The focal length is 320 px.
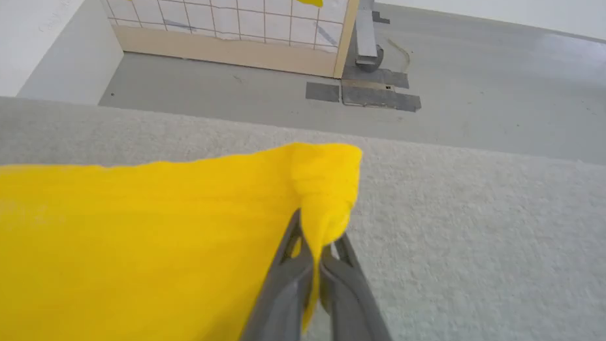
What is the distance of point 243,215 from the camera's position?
146mm

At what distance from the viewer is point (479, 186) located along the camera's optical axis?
0.18 metres

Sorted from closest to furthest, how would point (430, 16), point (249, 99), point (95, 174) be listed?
1. point (95, 174)
2. point (249, 99)
3. point (430, 16)

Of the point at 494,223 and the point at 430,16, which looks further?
the point at 430,16

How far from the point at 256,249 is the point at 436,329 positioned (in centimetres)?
8.2

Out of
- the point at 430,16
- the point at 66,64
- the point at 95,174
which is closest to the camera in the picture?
the point at 95,174

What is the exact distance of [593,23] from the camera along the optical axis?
0.75m

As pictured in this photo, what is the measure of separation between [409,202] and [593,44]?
1.00 m

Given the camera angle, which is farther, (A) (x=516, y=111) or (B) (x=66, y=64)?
(A) (x=516, y=111)

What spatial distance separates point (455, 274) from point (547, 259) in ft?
0.17

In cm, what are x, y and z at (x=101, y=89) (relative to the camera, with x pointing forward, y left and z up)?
(64.0, 39.8, 15.9)

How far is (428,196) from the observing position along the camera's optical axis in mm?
168

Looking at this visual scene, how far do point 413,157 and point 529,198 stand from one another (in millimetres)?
68

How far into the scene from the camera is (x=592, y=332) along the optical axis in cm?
13.4

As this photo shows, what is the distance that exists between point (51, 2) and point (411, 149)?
2.213ft

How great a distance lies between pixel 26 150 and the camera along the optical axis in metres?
0.17

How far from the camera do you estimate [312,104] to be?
2.251 ft

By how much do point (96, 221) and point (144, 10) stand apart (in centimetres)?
61.1

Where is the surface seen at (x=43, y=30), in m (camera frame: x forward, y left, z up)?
(0.515, 0.417, 0.226)

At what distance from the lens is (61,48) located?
0.52 metres

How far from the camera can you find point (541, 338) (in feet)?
0.43

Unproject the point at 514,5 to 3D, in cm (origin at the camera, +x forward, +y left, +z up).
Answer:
(74.2, -48.6, 37.9)
